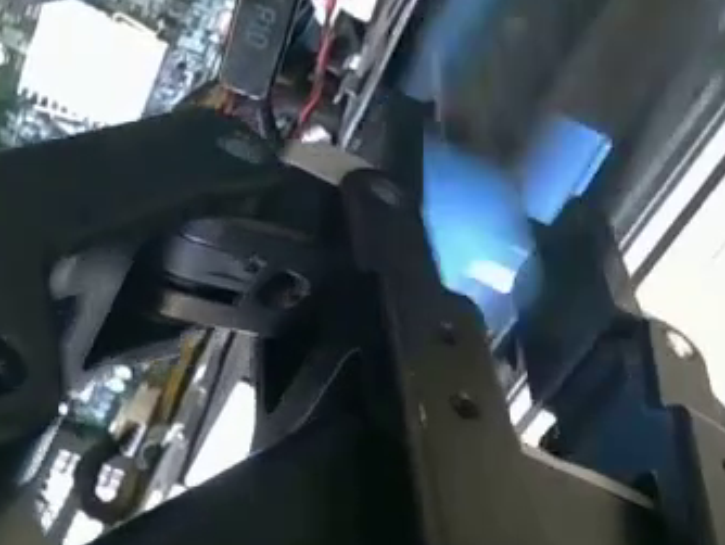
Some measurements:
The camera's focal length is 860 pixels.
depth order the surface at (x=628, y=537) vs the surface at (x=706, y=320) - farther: surface at (x=706, y=320)
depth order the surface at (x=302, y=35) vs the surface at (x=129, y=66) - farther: surface at (x=129, y=66)
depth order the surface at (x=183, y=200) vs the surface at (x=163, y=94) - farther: surface at (x=163, y=94)
